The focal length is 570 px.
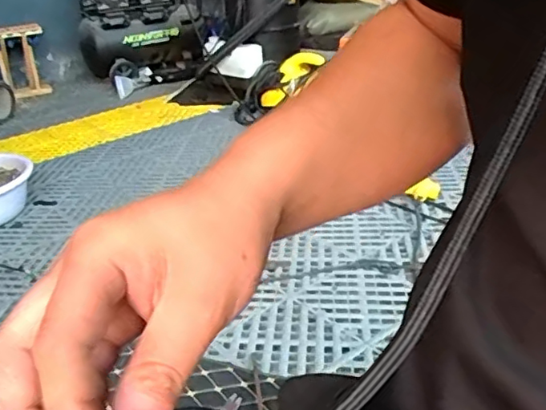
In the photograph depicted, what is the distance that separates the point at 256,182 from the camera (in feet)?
0.868

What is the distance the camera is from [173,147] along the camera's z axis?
205.0 cm

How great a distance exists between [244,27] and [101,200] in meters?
1.127

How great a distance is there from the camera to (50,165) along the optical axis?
201.2 cm

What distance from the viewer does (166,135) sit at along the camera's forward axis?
215.2cm

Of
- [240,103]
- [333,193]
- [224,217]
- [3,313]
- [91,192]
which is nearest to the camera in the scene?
[224,217]

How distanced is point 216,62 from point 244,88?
25.3 cm

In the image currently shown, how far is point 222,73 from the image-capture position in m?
2.506

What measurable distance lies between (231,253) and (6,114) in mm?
2735

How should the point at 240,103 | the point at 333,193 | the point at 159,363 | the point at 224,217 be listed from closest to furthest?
the point at 159,363
the point at 224,217
the point at 333,193
the point at 240,103

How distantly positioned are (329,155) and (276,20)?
7.449ft

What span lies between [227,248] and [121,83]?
2727 millimetres

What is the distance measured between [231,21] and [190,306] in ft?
7.912

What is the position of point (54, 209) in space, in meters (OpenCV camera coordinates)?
(-0.646, 0.014, 1.626)

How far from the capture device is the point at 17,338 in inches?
8.46

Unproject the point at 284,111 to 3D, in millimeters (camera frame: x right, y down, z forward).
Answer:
(6, -52, 319)

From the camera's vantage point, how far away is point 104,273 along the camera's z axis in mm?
208

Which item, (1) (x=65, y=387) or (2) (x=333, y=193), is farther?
(2) (x=333, y=193)

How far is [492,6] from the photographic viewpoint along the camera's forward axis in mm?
237

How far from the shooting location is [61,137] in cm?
233.1

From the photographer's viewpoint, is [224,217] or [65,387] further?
[224,217]

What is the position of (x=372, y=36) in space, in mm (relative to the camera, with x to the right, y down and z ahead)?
(64, -110, 377)

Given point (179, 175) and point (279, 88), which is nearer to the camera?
point (179, 175)
